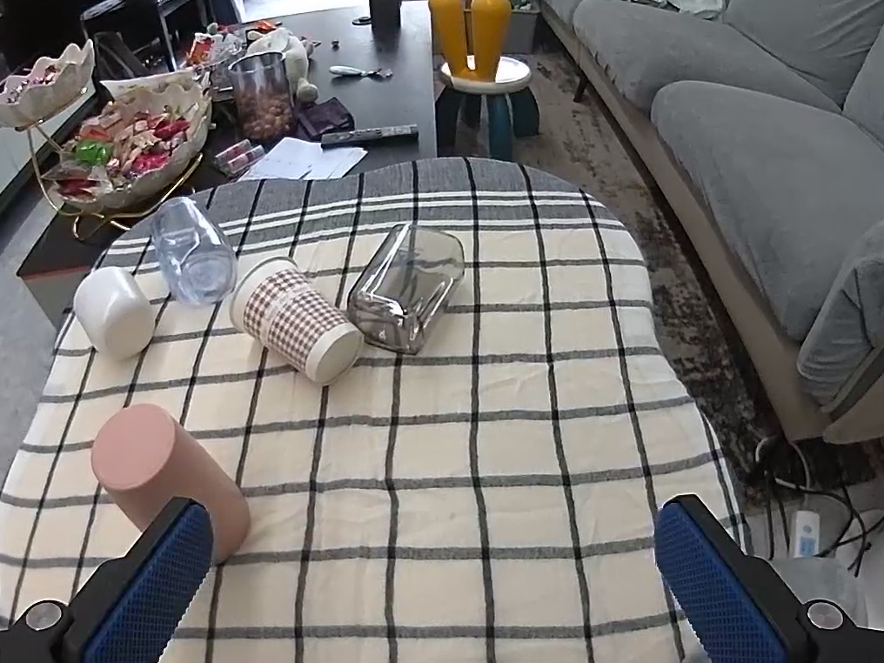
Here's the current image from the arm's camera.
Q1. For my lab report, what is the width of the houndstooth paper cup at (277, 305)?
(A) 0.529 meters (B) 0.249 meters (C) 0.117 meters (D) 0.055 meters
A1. D

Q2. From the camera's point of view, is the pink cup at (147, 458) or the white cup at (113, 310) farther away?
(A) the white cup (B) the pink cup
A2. A

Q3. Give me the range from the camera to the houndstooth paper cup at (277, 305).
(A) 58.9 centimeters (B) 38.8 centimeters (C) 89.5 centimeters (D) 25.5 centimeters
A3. B

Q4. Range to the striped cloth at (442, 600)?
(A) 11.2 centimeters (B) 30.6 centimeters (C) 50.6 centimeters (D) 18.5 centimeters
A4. B

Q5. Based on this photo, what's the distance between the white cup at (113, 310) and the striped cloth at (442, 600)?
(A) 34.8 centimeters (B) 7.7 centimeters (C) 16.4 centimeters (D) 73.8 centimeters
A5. A

